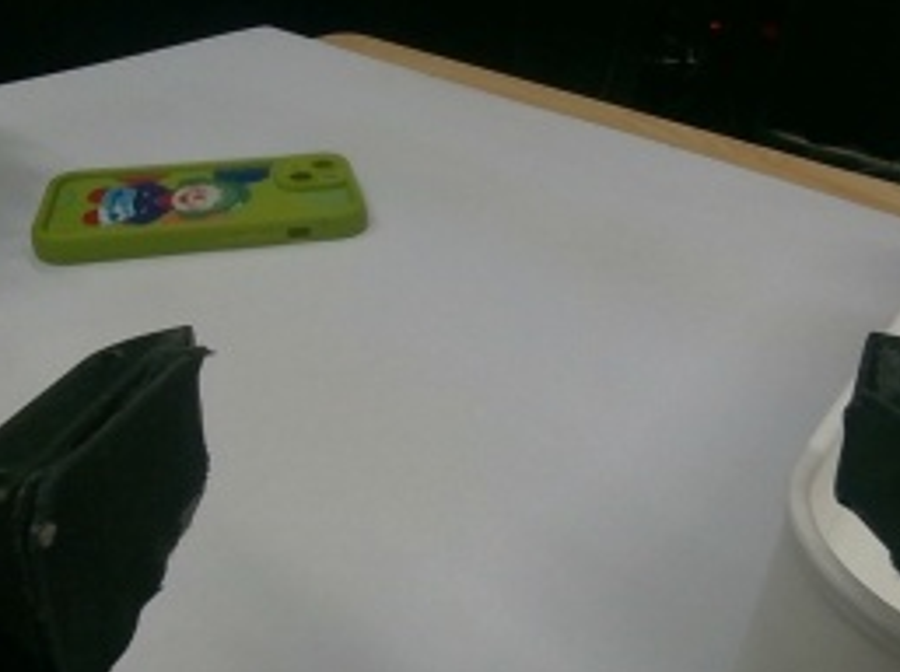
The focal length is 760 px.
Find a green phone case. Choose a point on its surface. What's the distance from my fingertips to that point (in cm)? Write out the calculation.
Where the fingertips would meet: at (503, 371), depth ≈ 11.2 cm
Green phone case: at (173, 208), depth ≈ 36.1 cm
Forward = object depth − fingertip depth = 36.1 − 11.2 = 24.9 cm
Right of the fingertips ≈ -13.7 cm
Down from the fingertips ≈ -6.3 cm
Distance = √(forward² + right² + down²) = √(24.9² + (-13.7)² + (-6.3)²) = 29.1 cm
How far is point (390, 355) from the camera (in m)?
0.29
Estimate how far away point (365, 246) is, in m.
0.36
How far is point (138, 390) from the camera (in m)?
0.08
